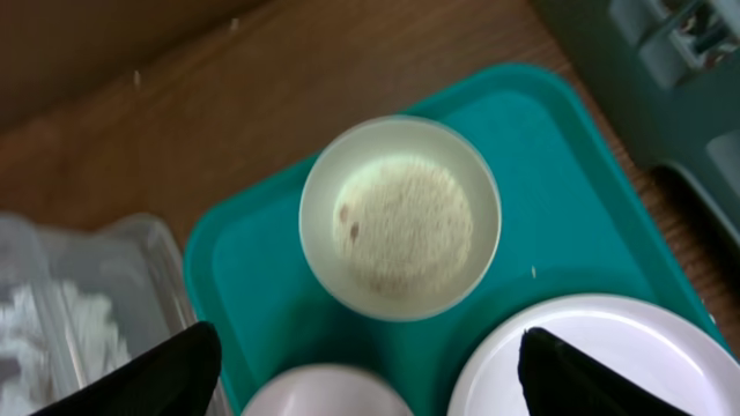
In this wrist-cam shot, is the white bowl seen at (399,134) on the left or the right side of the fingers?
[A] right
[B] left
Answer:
[A] right
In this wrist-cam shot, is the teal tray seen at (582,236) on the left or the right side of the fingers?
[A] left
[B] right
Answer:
[B] right
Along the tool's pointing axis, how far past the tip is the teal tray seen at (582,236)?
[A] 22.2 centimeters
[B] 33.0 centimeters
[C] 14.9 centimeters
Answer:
[C] 14.9 centimeters
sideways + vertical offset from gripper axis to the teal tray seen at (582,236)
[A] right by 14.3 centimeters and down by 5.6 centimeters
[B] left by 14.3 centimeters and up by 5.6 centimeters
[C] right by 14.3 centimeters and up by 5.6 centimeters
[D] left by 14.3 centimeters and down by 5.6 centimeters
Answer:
[A] right by 14.3 centimeters and down by 5.6 centimeters
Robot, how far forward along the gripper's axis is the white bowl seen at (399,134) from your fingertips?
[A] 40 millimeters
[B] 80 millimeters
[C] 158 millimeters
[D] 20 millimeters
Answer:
[C] 158 millimeters
